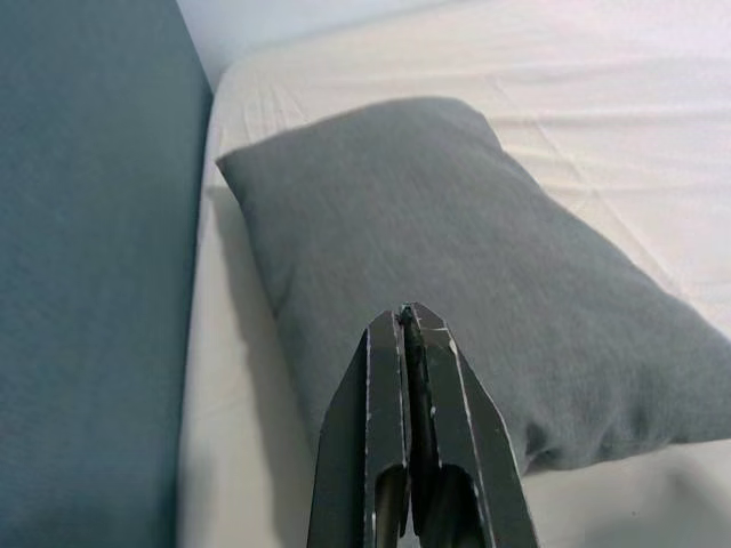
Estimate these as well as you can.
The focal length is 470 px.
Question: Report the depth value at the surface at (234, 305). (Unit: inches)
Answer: 15.2 in

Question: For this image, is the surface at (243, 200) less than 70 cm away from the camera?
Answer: Yep

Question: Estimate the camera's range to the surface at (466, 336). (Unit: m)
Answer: 0.227 m

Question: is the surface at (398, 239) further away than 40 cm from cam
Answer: Nope

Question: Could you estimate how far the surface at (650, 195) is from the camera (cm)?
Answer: 40.5 cm

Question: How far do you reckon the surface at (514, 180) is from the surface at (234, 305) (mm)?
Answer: 240 mm

